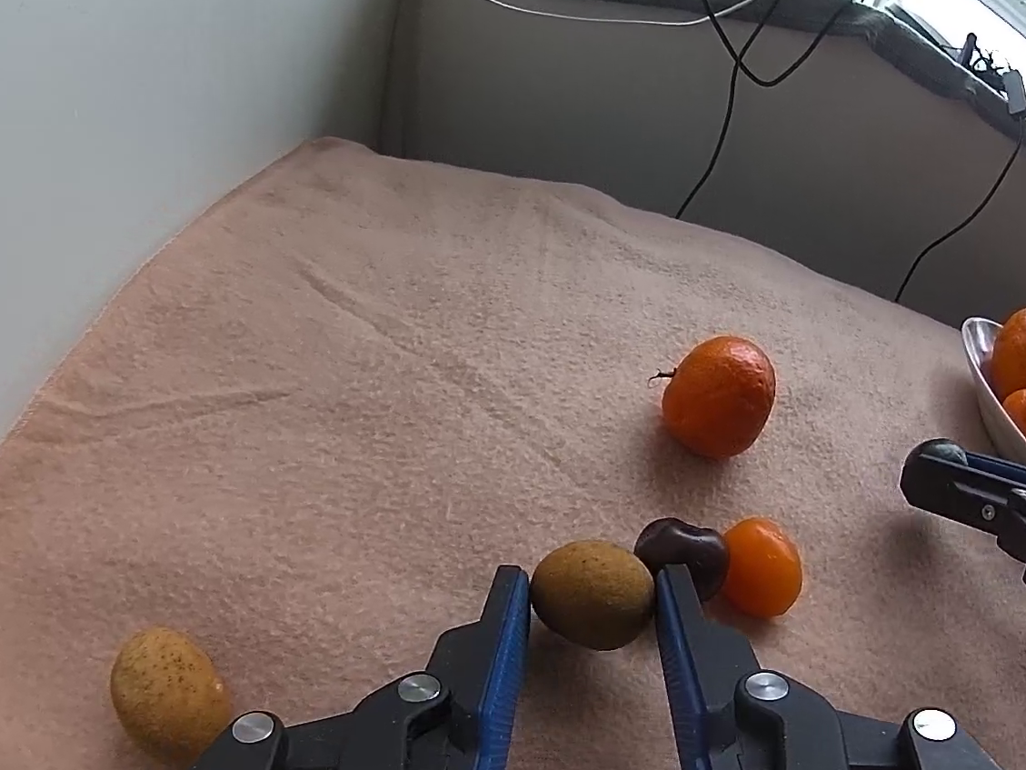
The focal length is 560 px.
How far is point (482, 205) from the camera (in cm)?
26.1
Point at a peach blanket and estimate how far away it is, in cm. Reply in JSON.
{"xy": [330, 378], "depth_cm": 16.2}
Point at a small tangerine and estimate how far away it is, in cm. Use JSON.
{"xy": [762, 569], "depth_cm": 14.2}
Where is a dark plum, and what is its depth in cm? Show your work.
Location: (680, 546)
Opposite edges: (643, 530), (725, 575)
Size in pixels = √((725 − 643)² + (575 − 530)²) = 94 px
True size ≈ 2.4 cm
Distance from the camera = focal length × true size / size in pixels = 560 × 2.4 / 94 = 14.3 cm
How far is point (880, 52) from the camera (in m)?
0.33
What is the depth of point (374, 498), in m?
0.14
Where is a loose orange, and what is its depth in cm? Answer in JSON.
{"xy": [720, 398], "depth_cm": 16.7}
